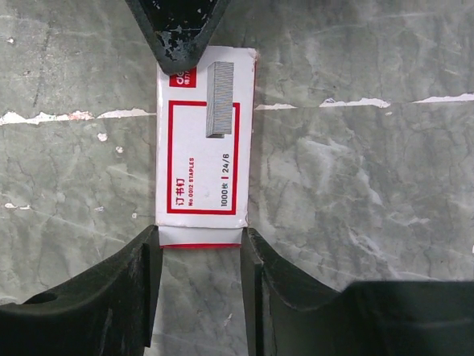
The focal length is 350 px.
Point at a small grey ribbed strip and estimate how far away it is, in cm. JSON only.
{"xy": [220, 82], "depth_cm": 13.0}
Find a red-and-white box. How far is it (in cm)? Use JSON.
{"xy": [203, 145], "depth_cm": 13.3}
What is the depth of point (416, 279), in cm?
16.2
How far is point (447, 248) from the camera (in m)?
0.16
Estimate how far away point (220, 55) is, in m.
0.13
